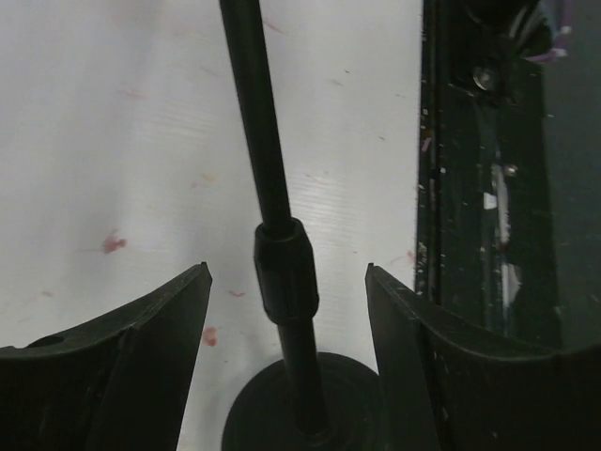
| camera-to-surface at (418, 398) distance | 0.082 m. |
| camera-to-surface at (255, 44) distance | 0.104 m. |
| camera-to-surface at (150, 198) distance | 0.268 m. |
